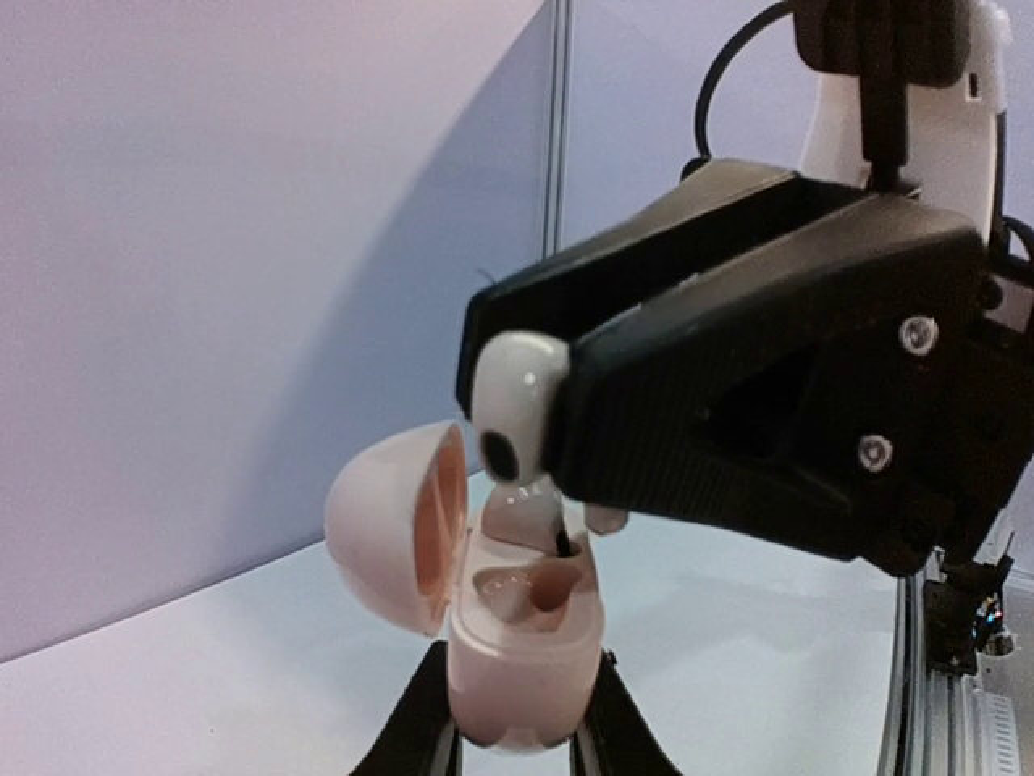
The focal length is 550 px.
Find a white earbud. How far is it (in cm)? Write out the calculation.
Location: (522, 371)
Edge pixels: (493, 478), (531, 333)
Apparent size = √((531 − 493)² + (478 − 333)²) = 150 px
True size ≈ 1.6 cm
Depth = focal length × true size ÷ apparent size = 550 × 1.6 ÷ 150 = 5.9 cm
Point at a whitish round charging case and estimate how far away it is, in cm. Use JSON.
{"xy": [525, 621], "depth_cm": 6.5}
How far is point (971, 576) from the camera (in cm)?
46.7
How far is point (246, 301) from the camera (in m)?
0.557
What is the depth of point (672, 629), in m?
0.559
